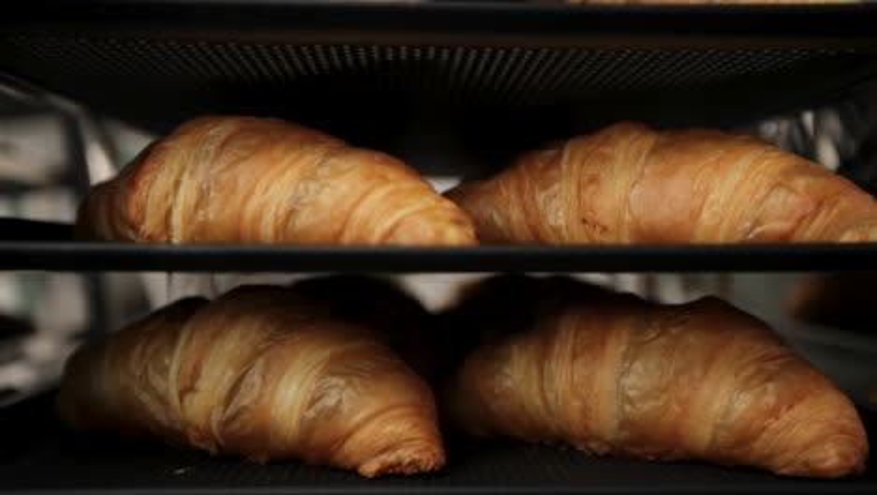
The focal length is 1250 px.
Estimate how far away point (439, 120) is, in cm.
51.8
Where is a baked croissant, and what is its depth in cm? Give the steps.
Position in the image: (647, 379)
Edge pixels: (452, 319), (864, 432)
Apparent span = √((864 - 452)² + (432 - 319)²) = 427 px
Actual span ≈ 14.5 cm
Depth = focal length × actual span / apparent span = 1250 × 14.5 / 427 = 42.4 cm
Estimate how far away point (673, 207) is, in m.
0.422
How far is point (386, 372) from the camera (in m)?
0.421
